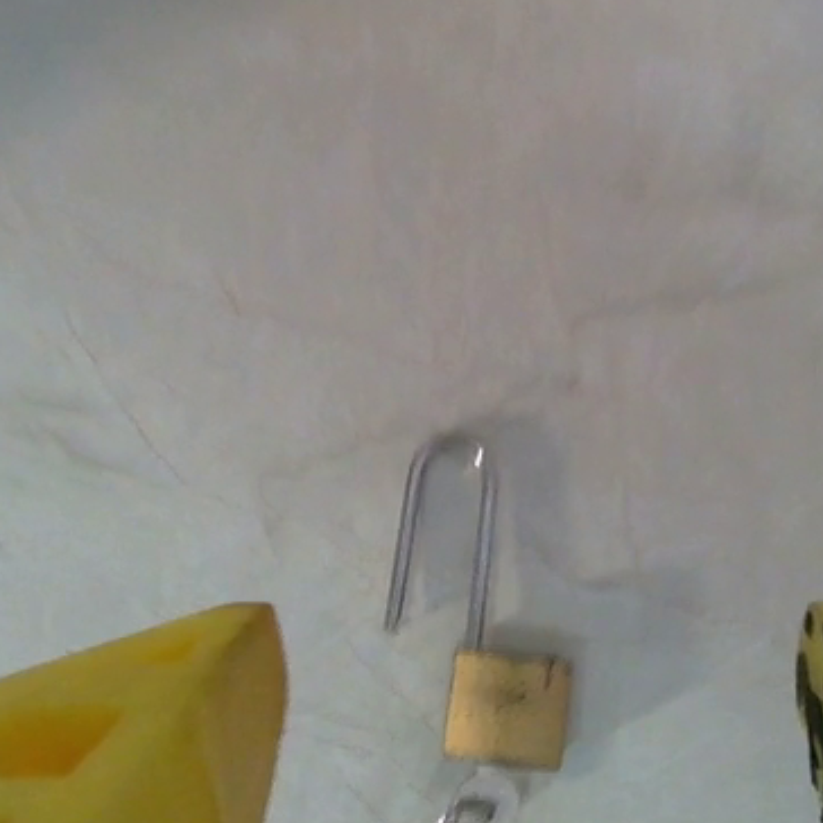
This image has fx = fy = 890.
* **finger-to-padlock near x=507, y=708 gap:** 0.137 meters
